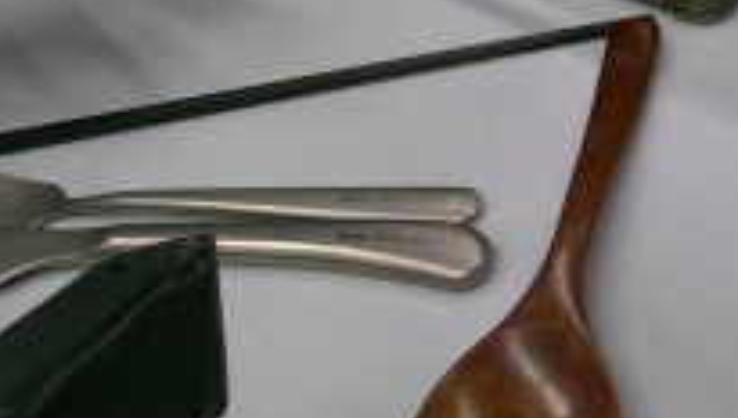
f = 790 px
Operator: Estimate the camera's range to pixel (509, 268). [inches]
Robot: 7.3 inches
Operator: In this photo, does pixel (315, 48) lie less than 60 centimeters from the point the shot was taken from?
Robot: yep
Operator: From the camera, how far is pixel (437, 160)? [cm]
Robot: 22.0 centimeters
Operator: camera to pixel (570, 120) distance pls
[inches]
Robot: 8.5 inches
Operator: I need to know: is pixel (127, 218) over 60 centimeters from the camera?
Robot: nope
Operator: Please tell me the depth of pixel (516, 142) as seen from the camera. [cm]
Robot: 21.5 centimeters
